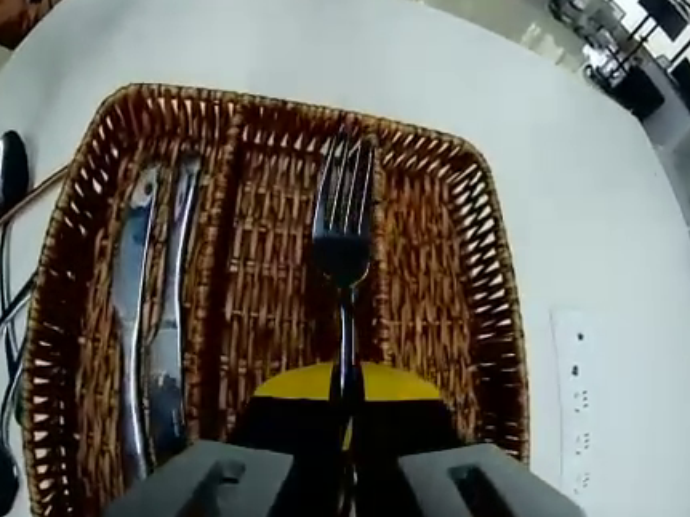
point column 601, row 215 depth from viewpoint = 32.4 cm.
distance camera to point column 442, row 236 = 23.3 cm.
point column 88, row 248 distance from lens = 15.6 cm.
